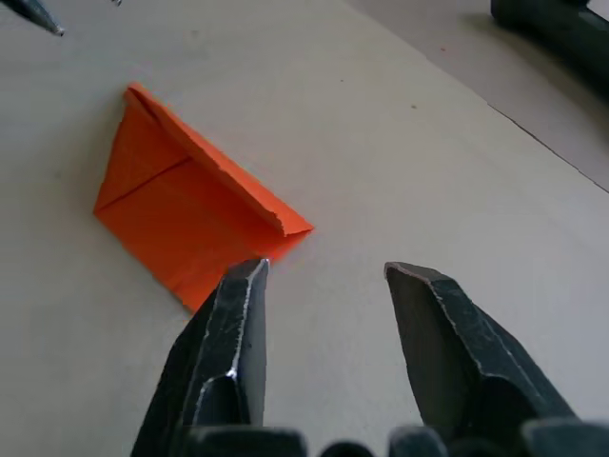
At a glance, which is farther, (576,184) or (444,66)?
(444,66)

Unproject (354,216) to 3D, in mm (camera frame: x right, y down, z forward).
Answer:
(26, -5, 194)

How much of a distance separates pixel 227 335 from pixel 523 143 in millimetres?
266

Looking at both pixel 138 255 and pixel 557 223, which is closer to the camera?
pixel 138 255

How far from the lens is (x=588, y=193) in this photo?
236mm

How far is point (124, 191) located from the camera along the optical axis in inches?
7.09

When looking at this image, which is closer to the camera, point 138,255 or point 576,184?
point 138,255

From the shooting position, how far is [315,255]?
0.176 metres

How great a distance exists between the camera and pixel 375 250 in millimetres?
184

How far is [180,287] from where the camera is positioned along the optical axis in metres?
0.158

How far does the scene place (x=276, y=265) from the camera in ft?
0.558

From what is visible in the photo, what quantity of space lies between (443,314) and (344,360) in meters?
0.092

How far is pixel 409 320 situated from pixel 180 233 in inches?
4.80

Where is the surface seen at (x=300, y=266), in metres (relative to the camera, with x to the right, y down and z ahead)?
(-0.002, 0.019, 0.172)

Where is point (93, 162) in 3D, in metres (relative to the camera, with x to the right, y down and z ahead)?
(-0.107, -0.032, 0.188)

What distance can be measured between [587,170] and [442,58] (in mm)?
138

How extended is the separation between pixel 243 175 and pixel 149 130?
5.9 centimetres

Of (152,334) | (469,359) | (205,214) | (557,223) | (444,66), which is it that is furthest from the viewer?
(444,66)

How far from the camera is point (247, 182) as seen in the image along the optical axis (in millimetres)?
188

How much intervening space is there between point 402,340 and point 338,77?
0.706ft

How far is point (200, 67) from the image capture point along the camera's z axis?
241mm

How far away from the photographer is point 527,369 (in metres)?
0.059

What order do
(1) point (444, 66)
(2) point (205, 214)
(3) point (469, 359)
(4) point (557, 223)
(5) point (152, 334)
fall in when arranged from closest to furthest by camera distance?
(3) point (469, 359)
(5) point (152, 334)
(2) point (205, 214)
(4) point (557, 223)
(1) point (444, 66)
